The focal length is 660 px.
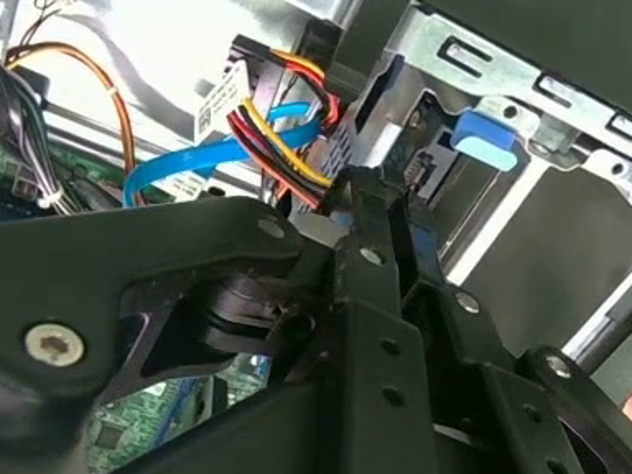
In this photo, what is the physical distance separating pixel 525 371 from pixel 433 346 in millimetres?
17

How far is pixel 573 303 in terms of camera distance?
0.676 ft

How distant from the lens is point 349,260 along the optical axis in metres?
0.12

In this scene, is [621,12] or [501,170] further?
[501,170]

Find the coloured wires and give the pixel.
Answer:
[287, 134]

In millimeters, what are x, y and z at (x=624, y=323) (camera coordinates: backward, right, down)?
(-185, 89, 25)

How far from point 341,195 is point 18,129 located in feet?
0.46

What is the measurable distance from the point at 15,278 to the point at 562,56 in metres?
0.12

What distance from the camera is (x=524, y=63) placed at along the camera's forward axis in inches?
5.66

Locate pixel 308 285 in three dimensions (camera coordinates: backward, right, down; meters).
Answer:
(-0.118, -0.001, 0.009)

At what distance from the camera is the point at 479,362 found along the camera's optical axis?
0.343 feet

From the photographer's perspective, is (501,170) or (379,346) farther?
(501,170)

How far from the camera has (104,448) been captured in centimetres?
42.5

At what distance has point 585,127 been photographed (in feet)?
0.50

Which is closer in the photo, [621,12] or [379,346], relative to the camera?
[379,346]

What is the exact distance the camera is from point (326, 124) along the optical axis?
0.23m

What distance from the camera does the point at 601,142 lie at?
0.17 metres

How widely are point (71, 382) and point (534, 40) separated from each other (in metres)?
0.12
